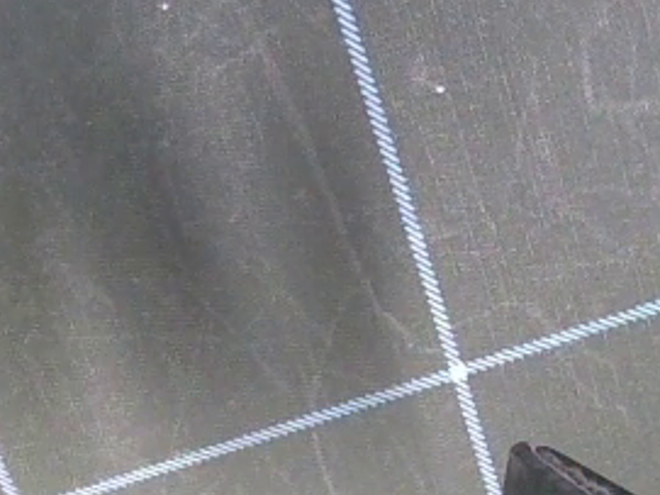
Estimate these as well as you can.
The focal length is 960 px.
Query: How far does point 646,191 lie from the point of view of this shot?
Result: roughly 20.1 cm
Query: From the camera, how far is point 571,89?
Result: roughly 19.6 cm
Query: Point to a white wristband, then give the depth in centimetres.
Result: not in the image
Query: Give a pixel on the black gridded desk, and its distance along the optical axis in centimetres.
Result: 198,140, 19.5 cm
